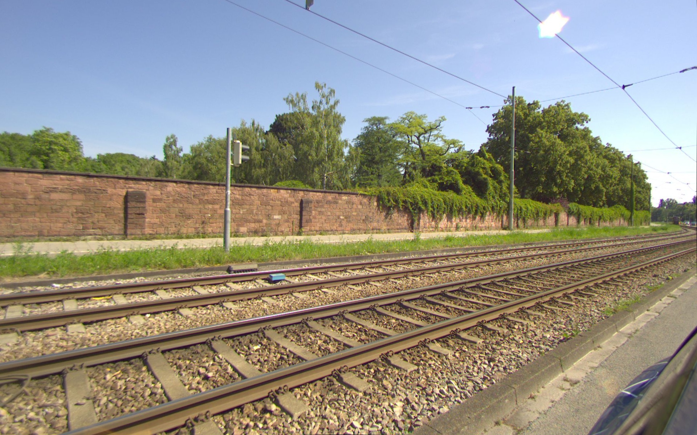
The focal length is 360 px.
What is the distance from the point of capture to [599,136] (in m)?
59.4

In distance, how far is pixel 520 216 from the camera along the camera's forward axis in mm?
31959

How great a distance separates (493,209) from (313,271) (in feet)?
76.4

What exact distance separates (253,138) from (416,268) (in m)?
38.0

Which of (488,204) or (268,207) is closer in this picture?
(268,207)

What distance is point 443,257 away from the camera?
1210 centimetres

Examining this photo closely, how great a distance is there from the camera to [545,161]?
134 feet

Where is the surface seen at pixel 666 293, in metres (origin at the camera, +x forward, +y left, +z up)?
(6.94, -6.20, -1.49)

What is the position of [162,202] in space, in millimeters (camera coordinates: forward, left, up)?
(12770, 6430, 360)

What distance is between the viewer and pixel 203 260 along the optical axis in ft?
26.6

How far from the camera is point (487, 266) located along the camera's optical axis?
419 inches

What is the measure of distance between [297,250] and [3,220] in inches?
328

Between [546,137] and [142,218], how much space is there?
4226 centimetres

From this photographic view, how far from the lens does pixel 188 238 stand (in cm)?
1327

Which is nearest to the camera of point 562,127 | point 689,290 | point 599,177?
point 689,290

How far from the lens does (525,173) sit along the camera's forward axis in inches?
1731

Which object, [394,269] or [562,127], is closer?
[394,269]

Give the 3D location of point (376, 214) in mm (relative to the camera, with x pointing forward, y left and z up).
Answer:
(19555, -1769, -39)

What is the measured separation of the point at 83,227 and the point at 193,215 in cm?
336

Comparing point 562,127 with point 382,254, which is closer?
point 382,254

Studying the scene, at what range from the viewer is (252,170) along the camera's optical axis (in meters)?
43.2

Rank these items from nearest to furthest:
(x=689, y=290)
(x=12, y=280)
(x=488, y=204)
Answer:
(x=12, y=280) → (x=689, y=290) → (x=488, y=204)

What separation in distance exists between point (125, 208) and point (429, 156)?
114 ft
